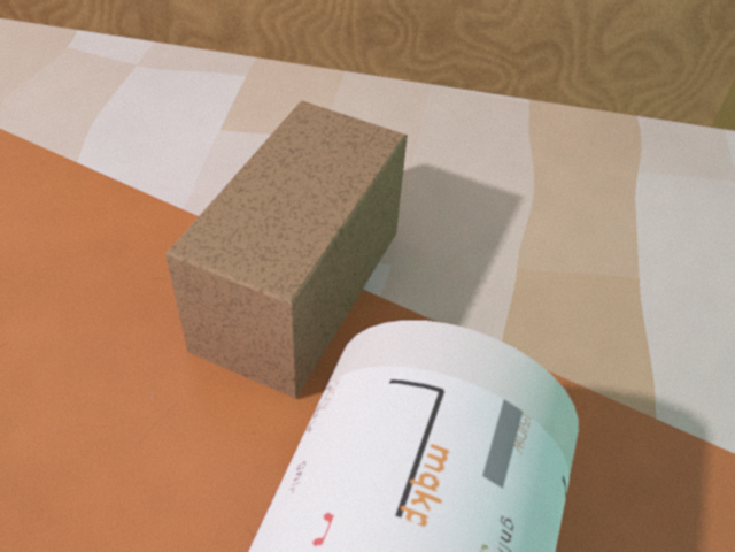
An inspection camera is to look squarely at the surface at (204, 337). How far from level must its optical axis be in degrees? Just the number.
0
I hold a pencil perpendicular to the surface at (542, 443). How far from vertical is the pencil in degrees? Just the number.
44
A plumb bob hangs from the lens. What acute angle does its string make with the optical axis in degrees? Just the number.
41
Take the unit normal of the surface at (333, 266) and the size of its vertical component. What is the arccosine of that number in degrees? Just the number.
90
